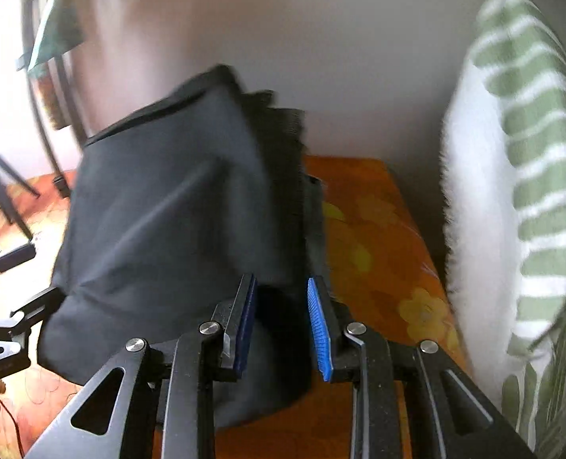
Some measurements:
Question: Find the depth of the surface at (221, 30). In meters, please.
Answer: About 0.218 metres.

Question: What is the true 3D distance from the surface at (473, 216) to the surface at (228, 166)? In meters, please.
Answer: About 0.278 metres.

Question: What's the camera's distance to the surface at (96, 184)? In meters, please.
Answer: About 0.171 metres.

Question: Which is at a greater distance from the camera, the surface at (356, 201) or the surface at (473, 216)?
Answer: The surface at (356, 201).

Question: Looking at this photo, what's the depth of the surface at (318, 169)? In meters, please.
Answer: About 0.377 metres.

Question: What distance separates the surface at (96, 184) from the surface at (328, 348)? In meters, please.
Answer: About 0.222 metres.

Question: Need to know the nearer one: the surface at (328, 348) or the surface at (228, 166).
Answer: The surface at (328, 348).

